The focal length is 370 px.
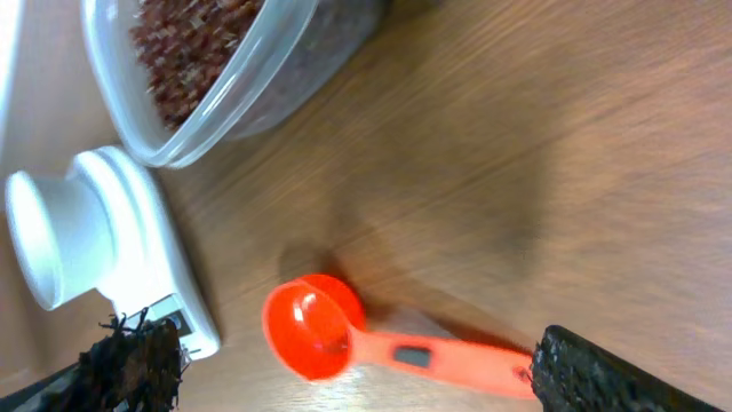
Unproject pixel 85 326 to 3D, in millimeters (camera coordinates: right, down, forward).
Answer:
(-438, 191, 580)

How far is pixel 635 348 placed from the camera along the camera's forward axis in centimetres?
13.8

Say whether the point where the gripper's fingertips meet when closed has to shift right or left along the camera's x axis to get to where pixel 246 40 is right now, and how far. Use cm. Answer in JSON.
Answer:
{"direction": "left", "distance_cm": 4.0}

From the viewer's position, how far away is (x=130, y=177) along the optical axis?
12.70 inches

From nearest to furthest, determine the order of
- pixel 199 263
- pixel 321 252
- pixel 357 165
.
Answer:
pixel 357 165
pixel 321 252
pixel 199 263

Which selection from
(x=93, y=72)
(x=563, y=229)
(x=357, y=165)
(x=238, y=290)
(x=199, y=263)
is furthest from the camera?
(x=93, y=72)

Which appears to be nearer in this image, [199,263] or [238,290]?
[238,290]

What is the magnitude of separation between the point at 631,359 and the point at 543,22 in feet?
0.432

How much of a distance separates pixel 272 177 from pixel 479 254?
142mm

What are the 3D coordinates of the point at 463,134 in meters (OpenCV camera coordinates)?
(0.045, -0.031, 0.164)

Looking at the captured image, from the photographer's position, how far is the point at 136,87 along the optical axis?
0.673 feet

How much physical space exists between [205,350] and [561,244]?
293 millimetres

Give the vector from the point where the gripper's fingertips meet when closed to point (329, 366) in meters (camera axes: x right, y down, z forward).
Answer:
(-0.019, 0.057, 0.116)

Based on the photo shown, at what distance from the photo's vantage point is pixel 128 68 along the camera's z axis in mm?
206

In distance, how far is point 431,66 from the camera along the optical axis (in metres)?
0.168

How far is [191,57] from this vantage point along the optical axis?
19.3cm

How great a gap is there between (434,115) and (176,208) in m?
0.261

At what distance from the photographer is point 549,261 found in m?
0.151

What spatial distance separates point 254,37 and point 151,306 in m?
0.317

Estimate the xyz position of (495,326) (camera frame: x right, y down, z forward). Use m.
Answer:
(0.061, 0.056, 0.170)

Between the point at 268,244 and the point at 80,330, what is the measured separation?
545 mm

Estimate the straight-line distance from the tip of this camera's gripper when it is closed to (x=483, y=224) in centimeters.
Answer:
9.3

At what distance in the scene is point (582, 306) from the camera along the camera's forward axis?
147 mm

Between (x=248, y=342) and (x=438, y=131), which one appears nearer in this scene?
(x=438, y=131)

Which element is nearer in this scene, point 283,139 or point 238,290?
point 283,139

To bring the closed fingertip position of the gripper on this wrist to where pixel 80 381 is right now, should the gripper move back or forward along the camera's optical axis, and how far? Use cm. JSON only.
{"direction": "back", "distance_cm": 3.0}

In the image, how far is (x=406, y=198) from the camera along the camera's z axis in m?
0.187
